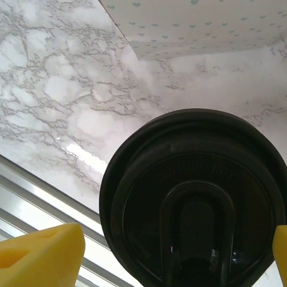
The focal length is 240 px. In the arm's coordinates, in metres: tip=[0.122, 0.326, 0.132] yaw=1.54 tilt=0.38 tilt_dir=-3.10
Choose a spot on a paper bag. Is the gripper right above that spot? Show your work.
Paper bag: at (208, 24)
Where the gripper would land: (178, 233)
Error right in the picture ≈ 0.015 m
Error up in the picture ≈ 0.100 m
Picture right, in the arm's axes = (cos(yaw), sin(yaw)) = (cos(1.54), sin(1.54)) = (0.031, 1.000)
Picture up, in the arm's axes = (-sin(yaw), cos(yaw)) = (-1.000, 0.031)
Move = error right · picture right + error up · picture up = 0.015 · (0.031, 1.000) + 0.100 · (-1.000, 0.031) = (-0.100, 0.018) m
Target = tip + move = (0.122, 0.326) + (-0.100, 0.018) = (0.022, 0.344) m
Length of the move = √((-0.100)² + 0.018²) = 0.102 m
Lined up (within 0.02 m)? 0.102 ≥ 0.02, so no
